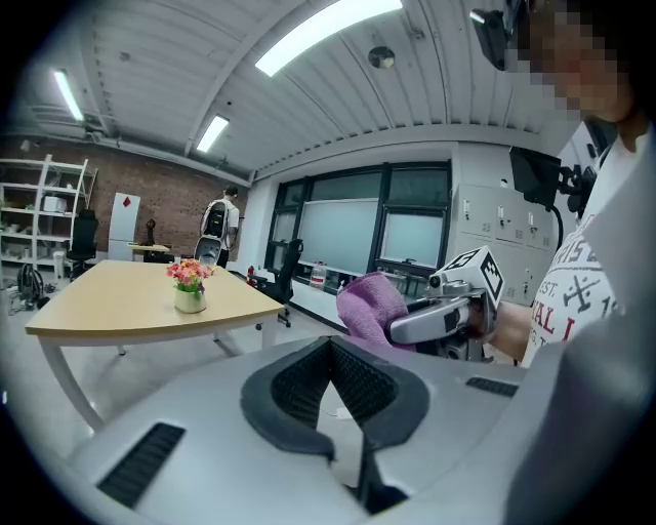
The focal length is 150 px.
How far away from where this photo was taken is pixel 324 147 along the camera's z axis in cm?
245.5

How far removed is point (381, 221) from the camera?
87.90 inches

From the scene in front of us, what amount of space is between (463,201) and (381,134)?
1.65 m

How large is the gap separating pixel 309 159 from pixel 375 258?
2261 mm

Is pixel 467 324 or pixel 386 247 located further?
pixel 386 247

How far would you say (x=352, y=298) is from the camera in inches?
6.30

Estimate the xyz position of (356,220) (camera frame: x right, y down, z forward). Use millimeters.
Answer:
(472, -701, 2553)

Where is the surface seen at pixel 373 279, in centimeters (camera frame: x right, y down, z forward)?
(5.1, 1.9, 16.9)

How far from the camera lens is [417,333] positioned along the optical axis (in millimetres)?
130

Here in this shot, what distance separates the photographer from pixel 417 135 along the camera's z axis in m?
1.56

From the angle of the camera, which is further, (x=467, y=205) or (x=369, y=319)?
(x=467, y=205)

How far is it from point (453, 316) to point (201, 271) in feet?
2.34

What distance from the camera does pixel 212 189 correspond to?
3.36 m

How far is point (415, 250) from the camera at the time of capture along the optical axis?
201.4 cm

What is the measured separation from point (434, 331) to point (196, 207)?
15.830 feet

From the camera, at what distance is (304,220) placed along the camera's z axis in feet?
10.68

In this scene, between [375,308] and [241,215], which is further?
[241,215]

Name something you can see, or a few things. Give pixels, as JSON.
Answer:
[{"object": "distant worktop", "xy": [124, 303]}]
